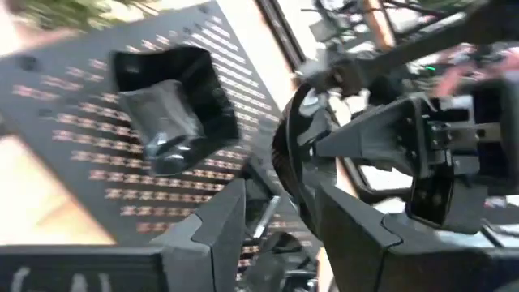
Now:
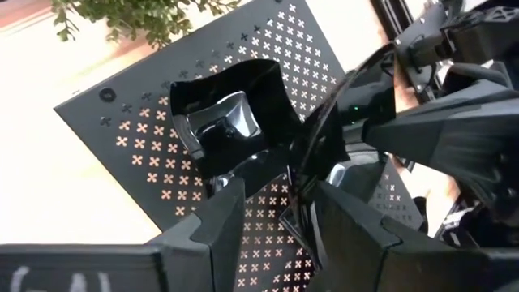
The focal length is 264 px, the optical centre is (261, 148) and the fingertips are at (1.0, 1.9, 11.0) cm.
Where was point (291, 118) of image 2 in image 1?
[226, 104]
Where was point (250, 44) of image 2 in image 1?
[179, 41]
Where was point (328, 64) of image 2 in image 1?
[250, 71]
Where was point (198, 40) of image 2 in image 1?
[130, 30]
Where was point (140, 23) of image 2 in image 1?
[66, 10]
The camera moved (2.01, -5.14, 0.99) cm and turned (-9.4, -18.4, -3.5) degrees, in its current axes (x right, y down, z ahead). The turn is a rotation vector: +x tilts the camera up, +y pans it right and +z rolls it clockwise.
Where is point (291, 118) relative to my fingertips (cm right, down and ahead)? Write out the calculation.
In image 1: (226, 104)
Lens distortion: small
Corrected for the turn = (226, 104) rotated by (9.4, 18.4, 3.5) degrees = (316, 57)
Disparity in y = 57 − 118 = -61 px
Pixels from centre = 57 − 148 = -91 px
Depth = (focal length × move down − pixels from centre × move ahead) ÷ disparity = (264 × (-5.14) − (-91) × 0.99) ÷ (-61) = (-1356.96 − (-90.09)) ÷ (-61) = -1266.87 ÷ (-61) = 20.8 cm
Right of the camera = (x − centre x) × depth ÷ focal length = (291 − 261) × 20.8 ÷ 264 = 2.4 cm
Down from the camera = (y − centre y) × depth ÷ focal length = (118 − 148) × 20.8 ÷ 264 = -2.4 cm
Offset = (right, down, depth) − fingertips = (2.4, -2.4, 20.8) − (1.0, 1.9, 11.0) = (1.4, -4.3, 9.8) cm
Between the fingers? no
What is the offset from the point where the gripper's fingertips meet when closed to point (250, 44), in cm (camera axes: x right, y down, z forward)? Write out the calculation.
In image 1: (179, 41)
Lens distortion: small
Corrected for the turn = (179, 41) rotated by (9.4, 18.4, 3.5) degrees = (272, -10)
Disparity in y = -10 − 44 = -54 px
Pixels from centre = -10 − 148 = -158 px
Depth = (focal length × move down − pixels from centre × move ahead) ÷ disparity = (264 × (-5.14) − (-158) × 0.99) ÷ (-54) = (-1356.96 − (-156.42)) ÷ (-54) = -1200.54 ÷ (-54) = 22.2 cm
Right of the camera = (x − centre x) × depth ÷ focal length = (250 − 261) × 22.2 ÷ 264 = -0.9 cm
Down from the camera = (y − centre y) × depth ÷ focal length = (44 − 148) × 22.2 ÷ 264 = -8.7 cm
Offset = (right, down, depth) − fingertips = (-0.9, -8.7, 22.2) − (1.0, 1.9, 11.0) = (-1.9, -10.6, 11.2) cm
Between the fingers? no
